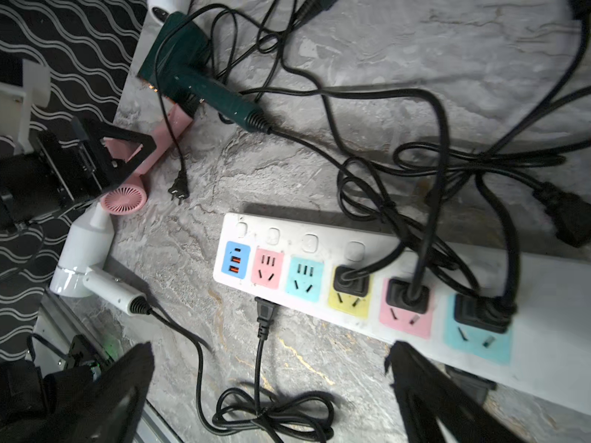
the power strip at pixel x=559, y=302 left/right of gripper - Right.
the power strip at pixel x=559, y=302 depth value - 15 cm.
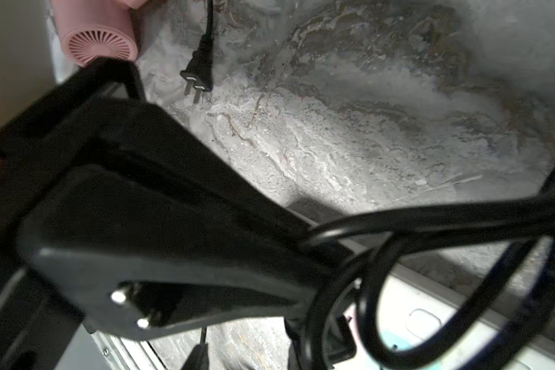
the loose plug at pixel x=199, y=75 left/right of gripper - Left.
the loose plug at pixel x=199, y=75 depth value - 23 cm.
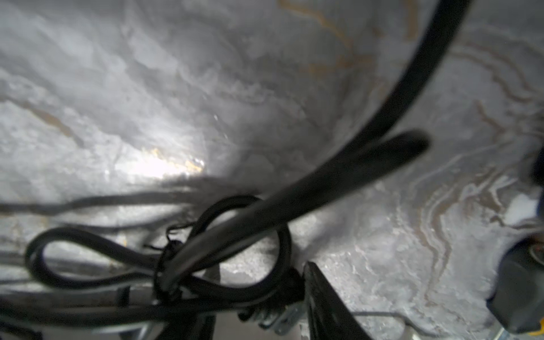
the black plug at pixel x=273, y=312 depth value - 9 cm.
